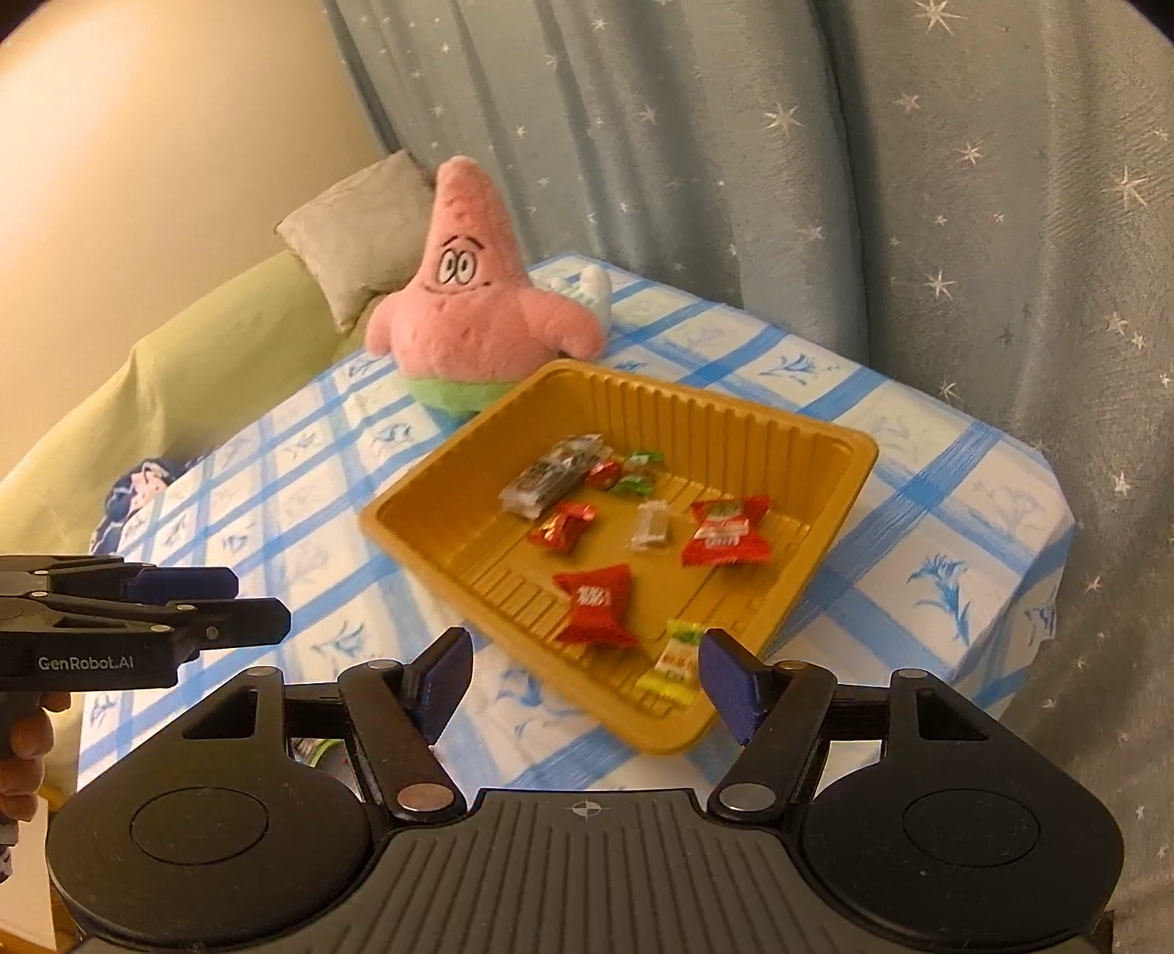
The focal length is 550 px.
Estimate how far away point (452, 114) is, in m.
0.94
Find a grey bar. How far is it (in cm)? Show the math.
Pixel: (552, 476)
Edge pixels: (510, 511), (601, 438)
Size in pixels = √((601 − 510)² + (511 − 438)²) = 117 px
Actual size ≈ 9.0 cm
Depth = focal length × actual size ÷ size in pixels = 550 × 9.0 ÷ 117 = 42.3 cm
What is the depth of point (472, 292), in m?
0.44
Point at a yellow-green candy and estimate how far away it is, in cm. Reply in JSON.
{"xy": [671, 661], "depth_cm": 28.3}
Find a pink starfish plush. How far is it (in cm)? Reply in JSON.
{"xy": [474, 315], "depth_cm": 43.7}
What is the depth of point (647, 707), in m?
0.27
